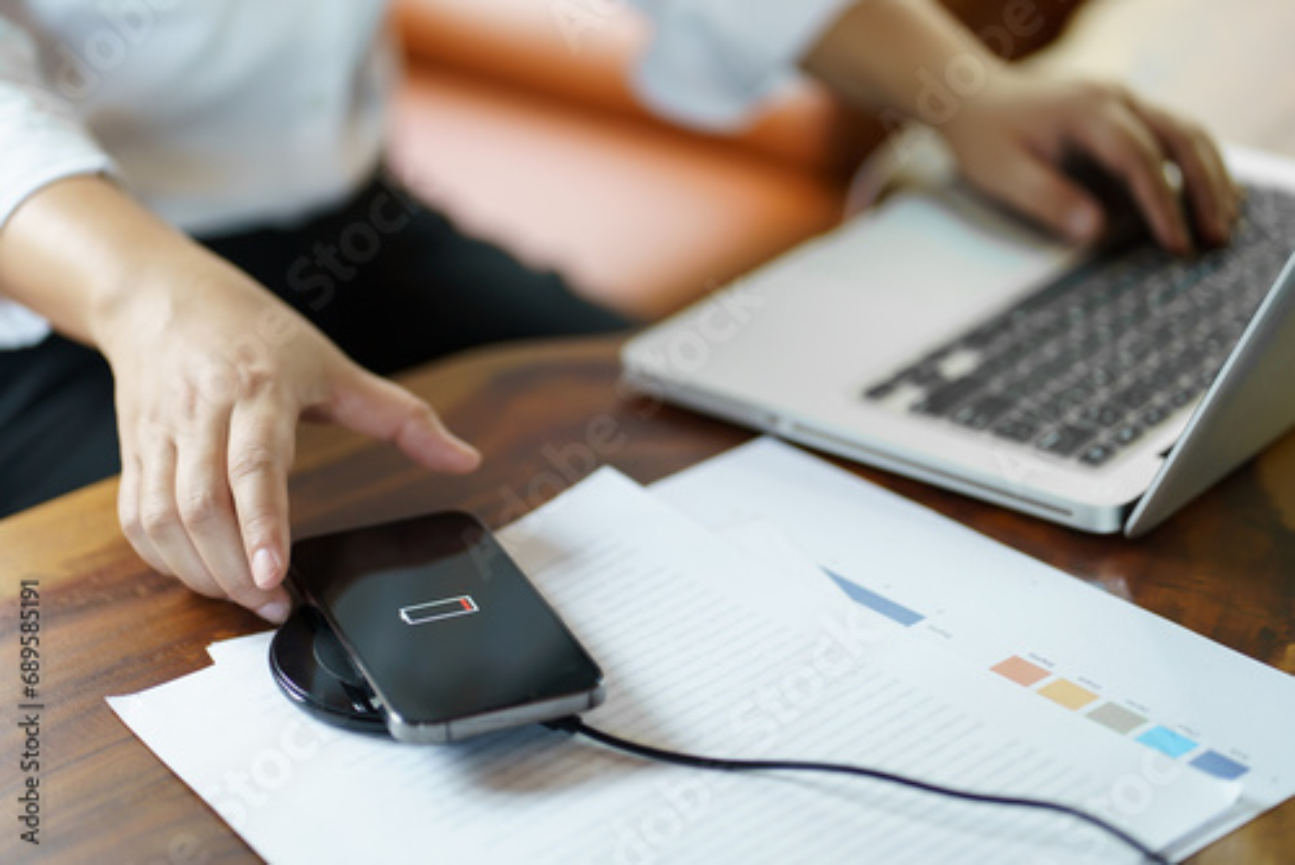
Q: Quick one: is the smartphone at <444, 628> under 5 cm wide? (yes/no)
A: No.
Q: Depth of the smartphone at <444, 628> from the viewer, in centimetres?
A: Depth: 82.7 cm.
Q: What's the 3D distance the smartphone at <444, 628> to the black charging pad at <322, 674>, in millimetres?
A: Approximately 50 mm.
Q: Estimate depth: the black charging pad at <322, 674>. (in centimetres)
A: Estimated at 82.5 cm.
